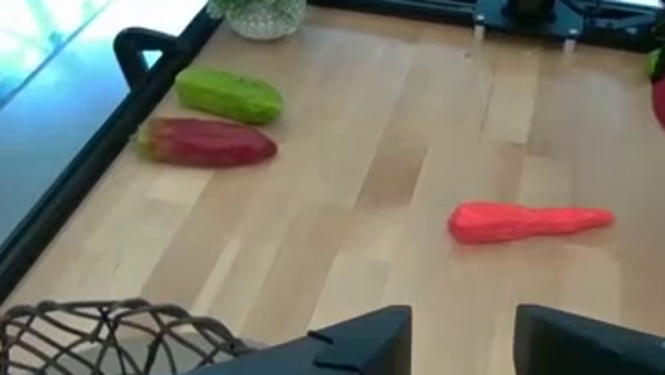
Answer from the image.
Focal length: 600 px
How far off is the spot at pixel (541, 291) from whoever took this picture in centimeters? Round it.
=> approx. 47 centimetres
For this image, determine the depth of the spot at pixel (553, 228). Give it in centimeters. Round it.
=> approx. 50 centimetres
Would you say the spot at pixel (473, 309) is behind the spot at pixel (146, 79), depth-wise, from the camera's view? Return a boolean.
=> false
